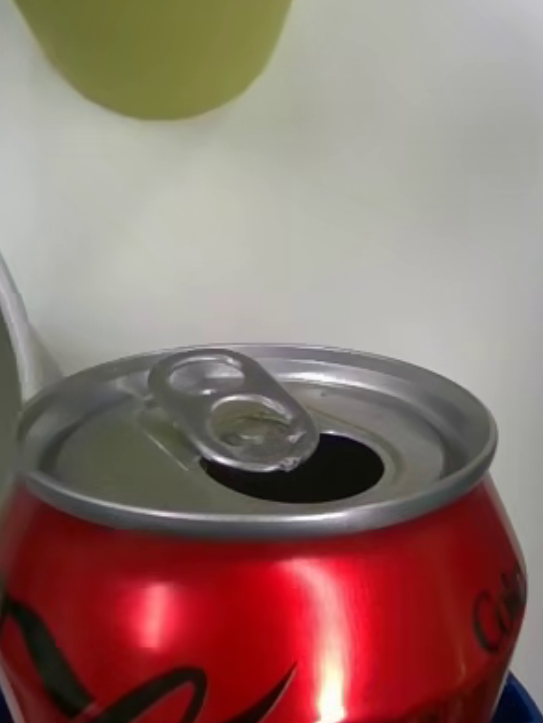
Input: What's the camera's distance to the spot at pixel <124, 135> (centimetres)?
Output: 45.7 cm
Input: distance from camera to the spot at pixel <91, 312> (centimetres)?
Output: 43.8 cm
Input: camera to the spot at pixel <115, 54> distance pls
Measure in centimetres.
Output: 36.5 cm
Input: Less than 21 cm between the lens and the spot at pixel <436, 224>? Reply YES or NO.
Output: NO
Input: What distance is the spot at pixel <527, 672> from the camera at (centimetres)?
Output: 42.5 cm
